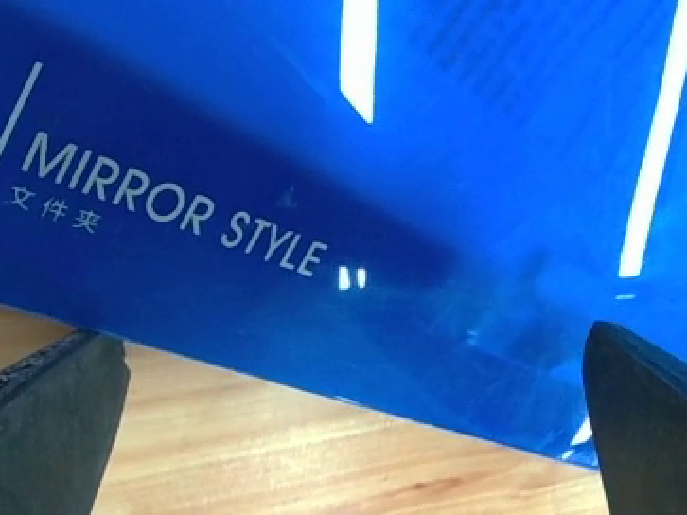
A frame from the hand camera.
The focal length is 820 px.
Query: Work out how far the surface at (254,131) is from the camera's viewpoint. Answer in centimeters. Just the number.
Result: 13.7
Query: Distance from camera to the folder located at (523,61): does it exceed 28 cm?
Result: nope
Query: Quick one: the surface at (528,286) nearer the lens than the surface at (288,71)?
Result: nope
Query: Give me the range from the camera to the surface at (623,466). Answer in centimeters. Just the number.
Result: 12.6
